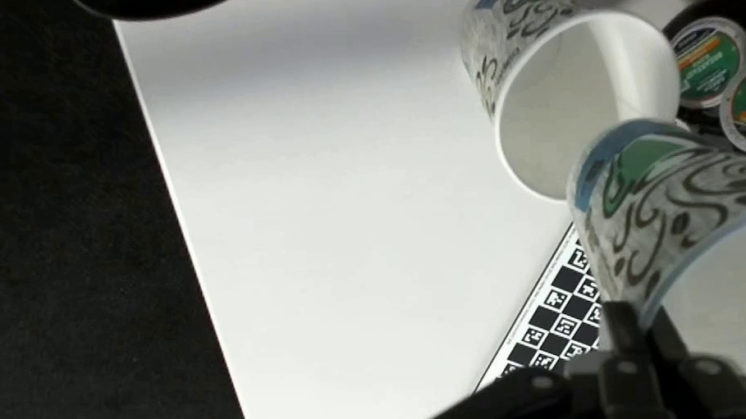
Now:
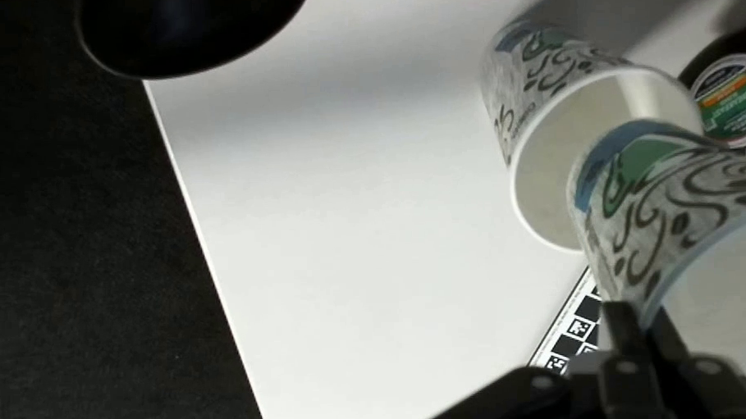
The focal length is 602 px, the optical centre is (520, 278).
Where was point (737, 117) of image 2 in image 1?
[709, 78]
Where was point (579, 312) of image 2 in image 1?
[556, 283]
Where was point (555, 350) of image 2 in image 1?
[532, 322]
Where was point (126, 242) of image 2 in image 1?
[81, 239]
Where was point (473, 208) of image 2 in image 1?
[451, 174]
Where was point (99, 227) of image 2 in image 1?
[52, 224]
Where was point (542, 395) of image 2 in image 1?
on the gripper
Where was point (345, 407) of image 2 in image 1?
[322, 382]
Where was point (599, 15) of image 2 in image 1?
out of view
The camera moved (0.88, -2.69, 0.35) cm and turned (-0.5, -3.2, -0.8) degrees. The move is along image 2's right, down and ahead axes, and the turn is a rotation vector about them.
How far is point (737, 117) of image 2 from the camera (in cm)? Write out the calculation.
Same point in image 1: (709, 78)
Lens distortion: small
Without the rotation = (709, 78) rotated by (0.5, 3.2, 0.8) degrees = (750, 71)
Shift in y = 71 - 117 = -46 px
Pixels from centre = 71 - 278 = -207 px
Depth = (focal length * move down - pixels from centre * move ahead) / shift = (602 * (-2.69) - (-207) * 0.35) / (-46) = (-1619.38 - (-72.45)) / (-46) = -1546.93 / (-46) = 33.6 cm
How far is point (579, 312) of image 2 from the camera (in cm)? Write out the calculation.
Same point in image 1: (556, 283)
Lens distortion: small
Without the rotation = (556, 283) rotated by (0.5, 3.2, 0.8) degrees = (590, 278)
Shift in y = 278 - 312 = -34 px
Pixels from centre = 278 - 278 = 0 px
Depth = (focal length * move down - pixels from centre * move ahead) / shift = (602 * (-2.69) - 0 * 0.35) / (-34) = (-1619.38 - 0) / (-34) = -1619.38 / (-34) = 47.6 cm
